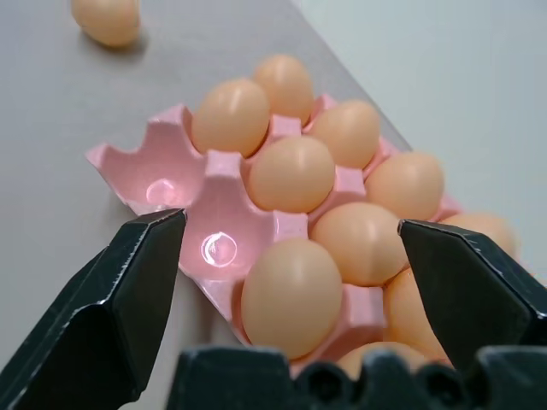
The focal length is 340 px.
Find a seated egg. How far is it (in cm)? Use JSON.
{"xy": [291, 295], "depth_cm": 11.8}
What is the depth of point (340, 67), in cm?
29.3
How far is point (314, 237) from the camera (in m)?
0.153
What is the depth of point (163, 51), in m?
0.243
